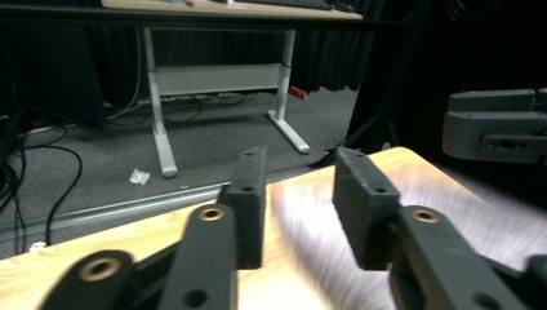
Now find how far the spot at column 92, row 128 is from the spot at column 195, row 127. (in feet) Roughly 1.8 feet
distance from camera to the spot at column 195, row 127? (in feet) Roughly 5.6 feet
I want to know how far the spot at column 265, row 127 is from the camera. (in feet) Roughly 5.9 feet
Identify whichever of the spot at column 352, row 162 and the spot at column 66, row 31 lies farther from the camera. The spot at column 66, row 31
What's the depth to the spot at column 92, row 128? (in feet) Roughly 4.4 feet
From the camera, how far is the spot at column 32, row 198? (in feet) Roughly 3.7 feet
